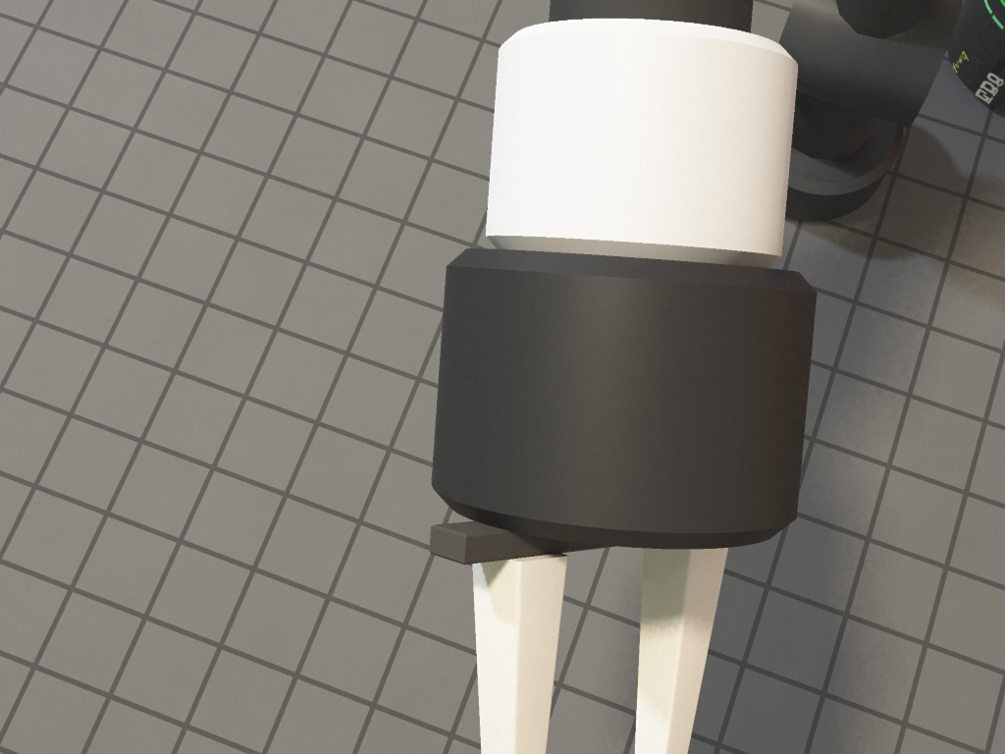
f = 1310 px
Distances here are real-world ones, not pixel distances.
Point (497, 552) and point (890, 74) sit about 32.5 cm from each other.
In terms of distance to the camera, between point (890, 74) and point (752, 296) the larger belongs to point (890, 74).
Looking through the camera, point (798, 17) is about 50.4 cm away.
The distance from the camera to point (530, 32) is 26.3 cm.
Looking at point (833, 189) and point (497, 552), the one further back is point (833, 189).
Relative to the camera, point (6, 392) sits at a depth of 58.3 cm.
